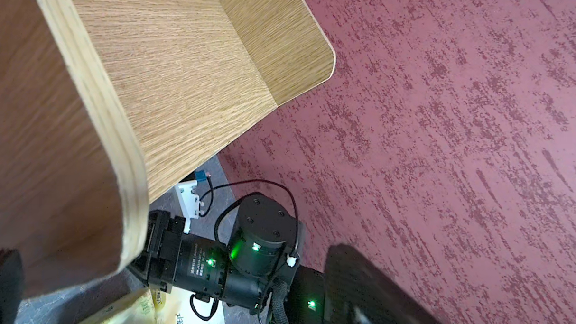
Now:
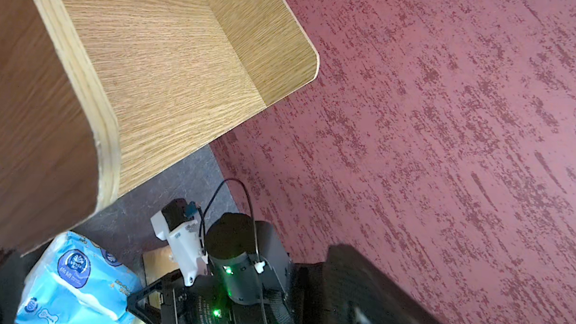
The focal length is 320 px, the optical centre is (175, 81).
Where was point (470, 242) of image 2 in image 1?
[473, 238]
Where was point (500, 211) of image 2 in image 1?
[504, 209]
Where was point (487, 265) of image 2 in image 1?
[489, 262]
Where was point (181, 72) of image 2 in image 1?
[191, 71]
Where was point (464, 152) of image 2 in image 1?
[470, 149]
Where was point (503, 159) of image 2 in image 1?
[510, 156]
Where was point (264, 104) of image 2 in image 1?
[275, 103]
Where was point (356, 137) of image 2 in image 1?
[359, 132]
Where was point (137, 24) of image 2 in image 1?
[145, 18]
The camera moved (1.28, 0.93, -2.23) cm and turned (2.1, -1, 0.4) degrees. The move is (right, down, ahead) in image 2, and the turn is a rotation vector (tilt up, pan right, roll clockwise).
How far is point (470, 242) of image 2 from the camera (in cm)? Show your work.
Match in image 1: (473, 238)
Lens distortion: small, but non-square pixels can throw off triangulation
Depth by eye ≈ 57.2 cm
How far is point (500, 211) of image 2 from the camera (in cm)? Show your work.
Match in image 1: (504, 209)
Lens distortion: small, but non-square pixels can throw off triangulation
Depth by eye ≈ 54.8 cm
